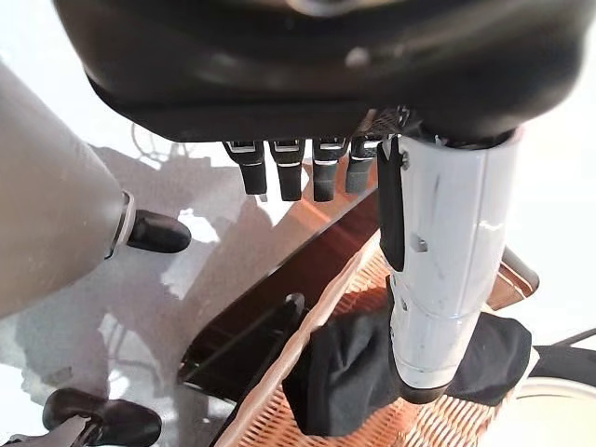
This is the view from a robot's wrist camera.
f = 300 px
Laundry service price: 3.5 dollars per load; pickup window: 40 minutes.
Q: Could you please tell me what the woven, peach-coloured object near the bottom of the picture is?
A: A wicker basket.
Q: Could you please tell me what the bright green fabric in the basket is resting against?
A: The fabric is black, not green.
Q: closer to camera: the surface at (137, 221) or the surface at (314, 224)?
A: surface at (137, 221)
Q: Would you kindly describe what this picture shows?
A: A robot's black and white hardware is seen from above a woven basket with black fabric in it, with grey and black robot-like parts to the left and strong light and shadows on the surface below.
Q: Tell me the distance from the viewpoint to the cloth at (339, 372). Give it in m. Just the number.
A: 0.196
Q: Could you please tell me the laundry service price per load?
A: The laundry service price is 3.5 dollars per load.
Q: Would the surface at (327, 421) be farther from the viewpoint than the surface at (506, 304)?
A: Nope.
